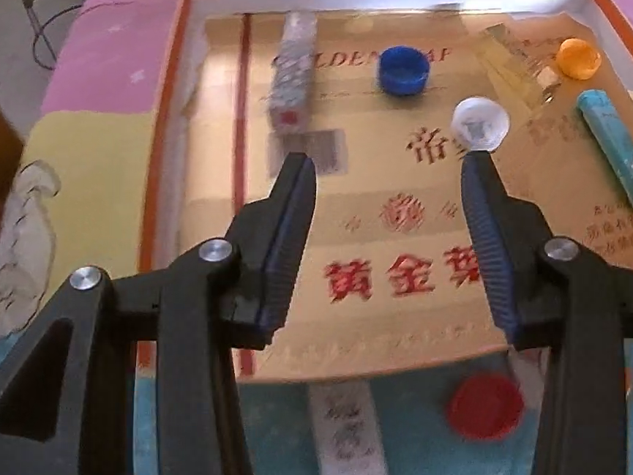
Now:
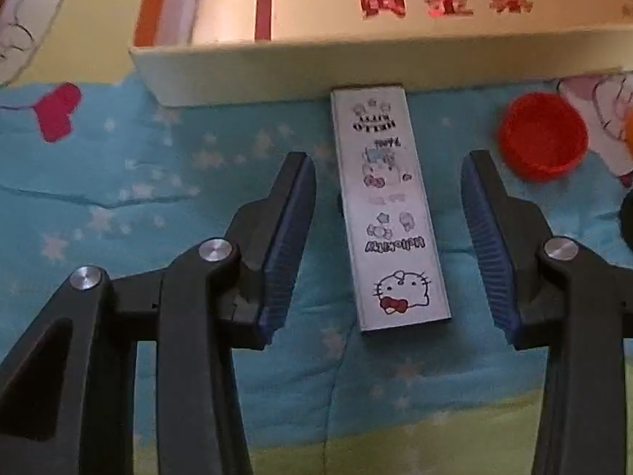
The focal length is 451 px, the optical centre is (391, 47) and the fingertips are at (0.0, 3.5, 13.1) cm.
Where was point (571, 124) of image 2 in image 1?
[513, 396]
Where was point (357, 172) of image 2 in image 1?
[330, 448]
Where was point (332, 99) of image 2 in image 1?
[308, 390]
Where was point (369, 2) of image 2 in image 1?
[337, 284]
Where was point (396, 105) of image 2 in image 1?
[361, 397]
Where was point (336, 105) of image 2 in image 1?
[311, 394]
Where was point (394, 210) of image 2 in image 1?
[360, 474]
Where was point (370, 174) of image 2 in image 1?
[340, 450]
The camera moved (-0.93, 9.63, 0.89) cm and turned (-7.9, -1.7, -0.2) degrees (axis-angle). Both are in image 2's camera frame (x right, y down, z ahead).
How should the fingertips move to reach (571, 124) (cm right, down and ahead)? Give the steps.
In image 1: (513, 396)
Lens distortion: too large to triangulate
Depth: about 14.6 cm
Right of the camera: about 6.2 cm
Down from the camera: about 2.6 cm
From the fingertips = (right, down, depth) - fingertips = (6.2, 2.6, 14.6) - (0.0, 3.5, 13.1) = (6.2, -0.9, 1.5) cm
Between the fingers? no
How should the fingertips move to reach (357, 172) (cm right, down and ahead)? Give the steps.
In image 1: (330, 448)
Lens distortion: too large to triangulate
Depth: about 12.8 cm
Right of the camera = (x - centre x) * depth / focal length = (357 - 391) * 12.8 / 451 = -1.0 cm
Down from the camera = (y - centre y) * depth / focal length = (172 - 47) * 12.8 / 451 = 3.5 cm
From the fingertips = (right, down, depth) - fingertips = (-1.0, 3.5, 12.8) - (0.0, 3.5, 13.1) = (-1.0, 0.0, -0.3) cm
Between the fingers? yes
